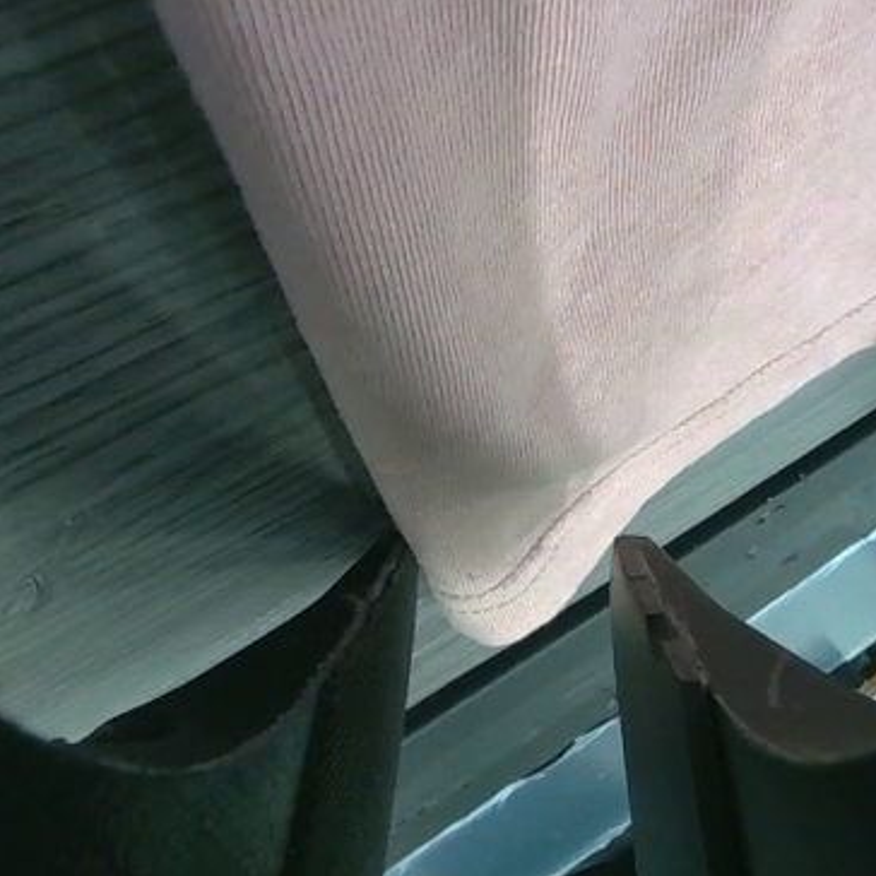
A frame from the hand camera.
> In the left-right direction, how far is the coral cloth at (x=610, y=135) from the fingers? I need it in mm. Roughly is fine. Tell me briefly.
Best guess: 10 millimetres right.
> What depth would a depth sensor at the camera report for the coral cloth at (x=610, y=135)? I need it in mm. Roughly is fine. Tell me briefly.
That's 94 millimetres.
